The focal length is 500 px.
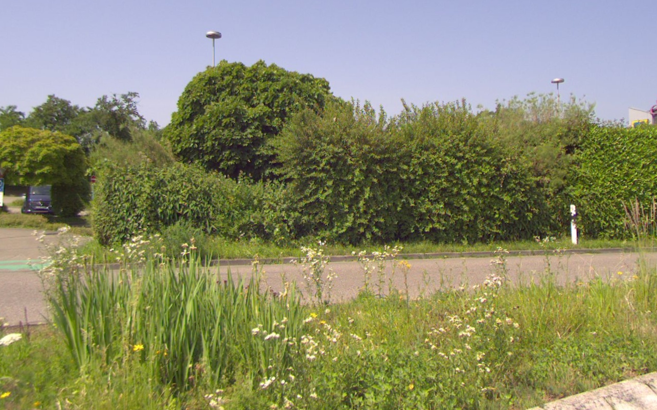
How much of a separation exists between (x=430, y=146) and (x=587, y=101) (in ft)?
21.1

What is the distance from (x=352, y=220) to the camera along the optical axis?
1201 cm

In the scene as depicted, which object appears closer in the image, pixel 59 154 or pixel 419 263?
pixel 419 263

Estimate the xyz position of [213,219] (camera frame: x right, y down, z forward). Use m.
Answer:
(-2.66, 0.32, 11.58)

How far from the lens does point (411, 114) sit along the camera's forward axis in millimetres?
13838

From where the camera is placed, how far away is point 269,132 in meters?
14.2

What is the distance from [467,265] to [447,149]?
3.69m

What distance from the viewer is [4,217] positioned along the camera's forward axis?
2015 cm

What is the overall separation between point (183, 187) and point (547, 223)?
10.0 metres

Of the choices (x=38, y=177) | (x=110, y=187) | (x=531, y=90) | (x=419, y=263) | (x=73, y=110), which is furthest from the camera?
(x=73, y=110)

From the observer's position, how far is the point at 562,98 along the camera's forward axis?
16183 mm

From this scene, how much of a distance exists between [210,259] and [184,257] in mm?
527

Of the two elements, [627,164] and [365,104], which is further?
[627,164]

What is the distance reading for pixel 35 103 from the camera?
245 ft

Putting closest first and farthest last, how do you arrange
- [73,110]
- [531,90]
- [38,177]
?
[531,90], [38,177], [73,110]

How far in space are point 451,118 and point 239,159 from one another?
581cm

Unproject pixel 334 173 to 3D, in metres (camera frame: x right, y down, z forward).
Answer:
(0.13, -0.71, 11.79)

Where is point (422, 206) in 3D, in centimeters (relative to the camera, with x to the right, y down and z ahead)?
(229, 1, 1250)

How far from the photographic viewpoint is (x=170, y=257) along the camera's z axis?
1000 centimetres

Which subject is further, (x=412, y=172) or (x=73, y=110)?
(x=73, y=110)

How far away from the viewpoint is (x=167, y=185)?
38.4 feet

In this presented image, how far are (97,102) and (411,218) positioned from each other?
73.2 m

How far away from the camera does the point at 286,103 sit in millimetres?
14236
